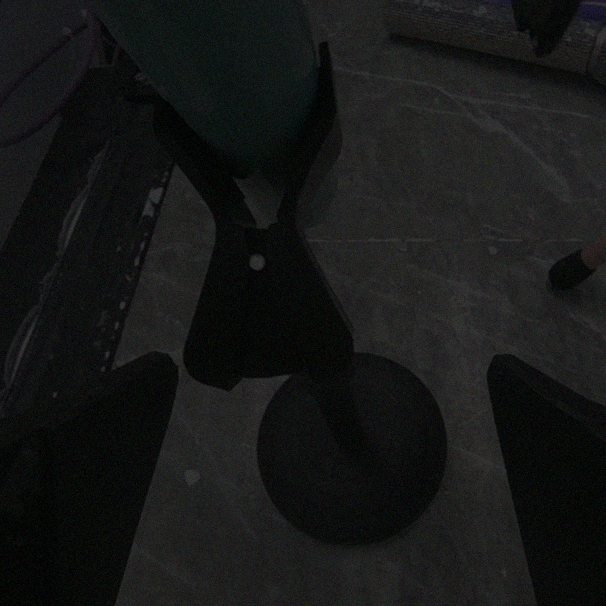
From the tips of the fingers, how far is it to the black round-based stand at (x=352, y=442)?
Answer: About 6.6 inches
